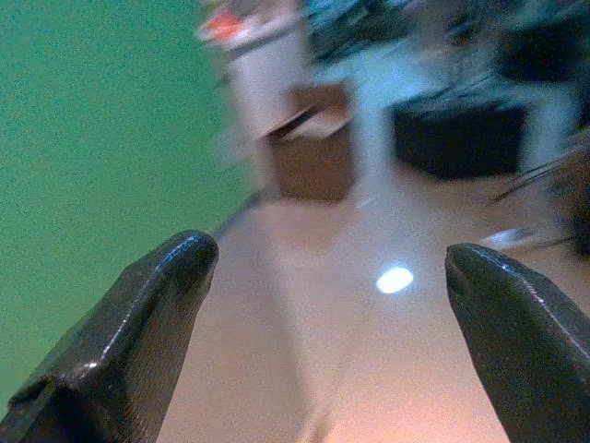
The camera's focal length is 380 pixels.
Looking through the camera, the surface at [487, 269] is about 84 mm away.
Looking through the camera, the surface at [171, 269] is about 78 mm away.
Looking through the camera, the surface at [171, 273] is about 77 mm away.
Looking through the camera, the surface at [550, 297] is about 70 mm away.
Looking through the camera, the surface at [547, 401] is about 65 mm away.
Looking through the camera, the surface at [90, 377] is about 57 mm away.
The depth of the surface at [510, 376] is 75 mm.
